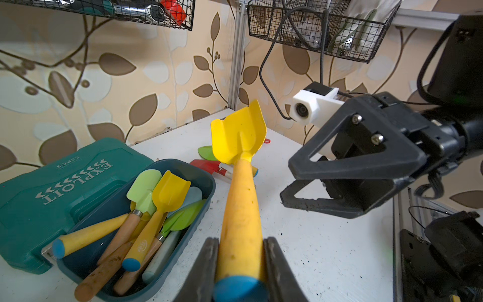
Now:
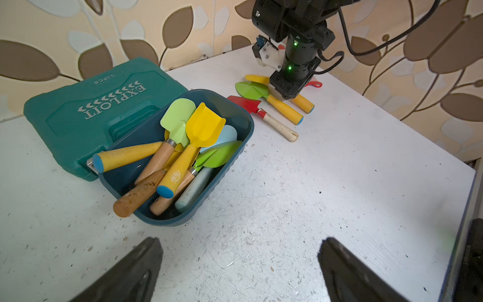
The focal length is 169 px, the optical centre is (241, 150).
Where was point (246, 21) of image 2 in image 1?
[204, 99]
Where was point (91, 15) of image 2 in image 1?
[61, 109]
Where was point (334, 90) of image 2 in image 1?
[281, 144]
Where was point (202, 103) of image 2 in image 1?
[168, 171]
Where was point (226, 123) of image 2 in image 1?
[191, 185]
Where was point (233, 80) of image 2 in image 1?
[196, 146]
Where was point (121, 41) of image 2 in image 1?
[89, 125]
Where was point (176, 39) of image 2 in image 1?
[142, 118]
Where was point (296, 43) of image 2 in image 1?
moved
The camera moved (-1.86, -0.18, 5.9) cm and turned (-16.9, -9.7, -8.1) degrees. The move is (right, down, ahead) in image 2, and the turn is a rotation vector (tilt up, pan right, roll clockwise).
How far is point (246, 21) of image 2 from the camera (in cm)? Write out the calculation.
In image 1: (204, 99)
Lens distortion: small, but non-square pixels can throw off triangulation
Estimated depth ≈ 59.5 cm
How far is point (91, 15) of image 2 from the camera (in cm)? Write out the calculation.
In image 1: (61, 109)
Lens distortion: small, but non-square pixels can throw off triangulation
Estimated depth ≈ 34.4 cm
